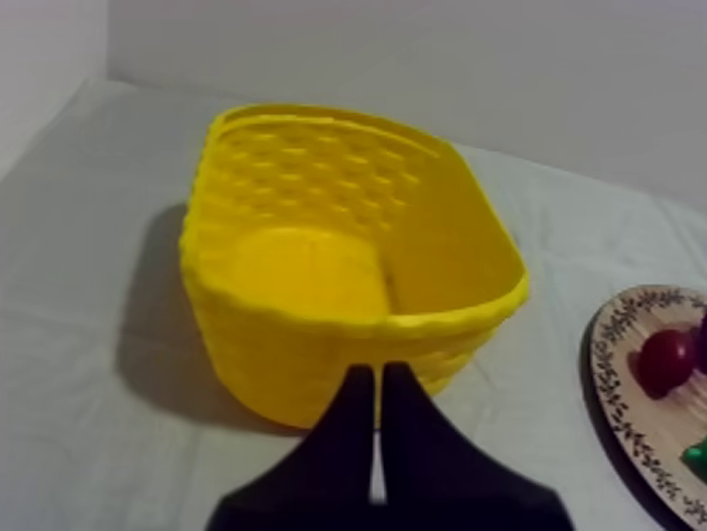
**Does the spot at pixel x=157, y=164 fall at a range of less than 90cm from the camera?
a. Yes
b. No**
a. Yes

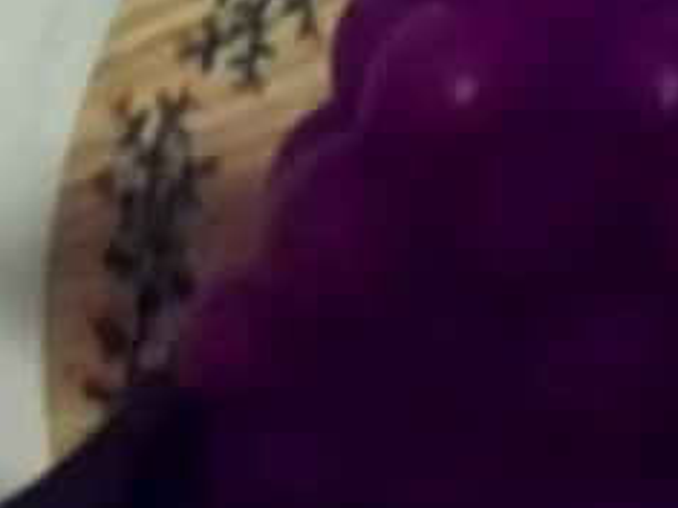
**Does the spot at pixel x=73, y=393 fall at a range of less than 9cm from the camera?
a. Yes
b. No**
b. No

